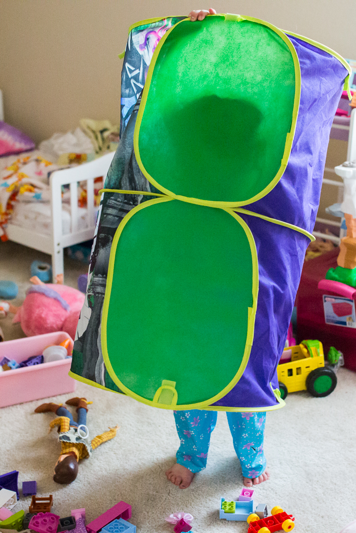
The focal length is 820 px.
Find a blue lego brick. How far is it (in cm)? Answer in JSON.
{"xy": [238, 510], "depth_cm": 193.0}
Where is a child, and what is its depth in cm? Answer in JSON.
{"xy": [266, 240], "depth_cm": 168.0}
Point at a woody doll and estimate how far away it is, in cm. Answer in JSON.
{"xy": [73, 437], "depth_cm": 210.0}
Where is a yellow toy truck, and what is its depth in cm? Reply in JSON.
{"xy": [305, 370], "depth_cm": 239.7}
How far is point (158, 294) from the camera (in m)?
1.712
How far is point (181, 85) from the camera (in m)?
1.671
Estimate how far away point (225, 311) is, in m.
1.700
